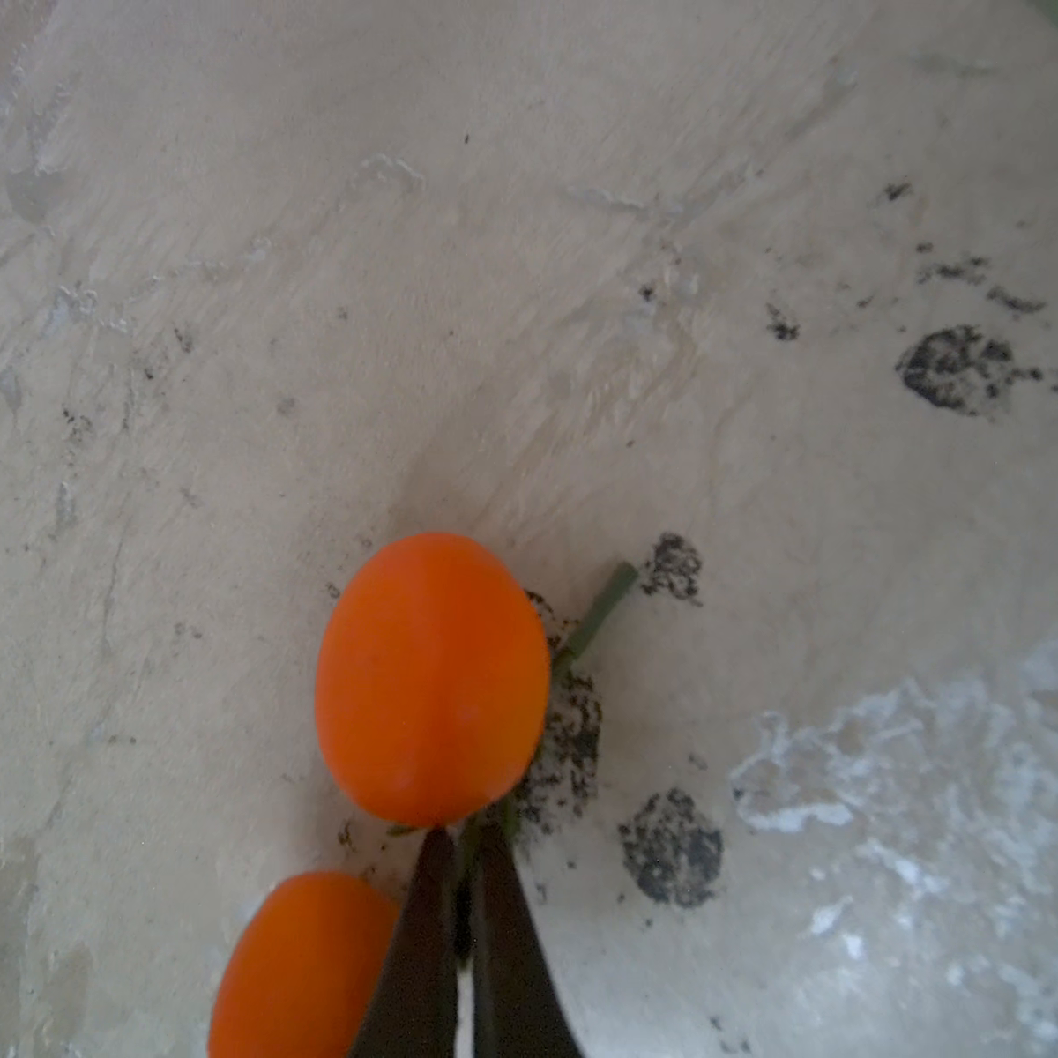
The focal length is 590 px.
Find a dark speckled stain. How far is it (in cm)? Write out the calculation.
Pixel: (671, 839)
Opposite edges: (638, 885), (711, 820)
Span in pixels = sqrt((711 - 638)**2 + (885 - 820)**2) = 98 px
Physical span ~ 1.8 cm
Distance from the camera = focal length * physical span / span in pixels = 590 * 1.8 / 98 = 10.8 cm
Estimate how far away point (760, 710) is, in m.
0.109
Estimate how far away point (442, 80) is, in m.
0.134
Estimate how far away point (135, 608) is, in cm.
14.2
